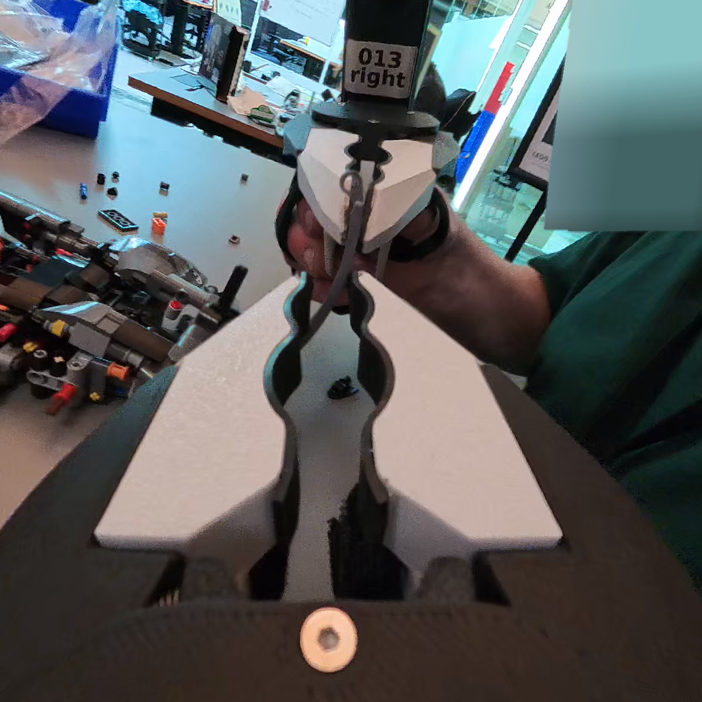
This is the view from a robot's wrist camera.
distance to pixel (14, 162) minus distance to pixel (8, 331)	186 mm
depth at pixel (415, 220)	247 mm
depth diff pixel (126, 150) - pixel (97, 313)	295 mm
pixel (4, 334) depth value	191 mm
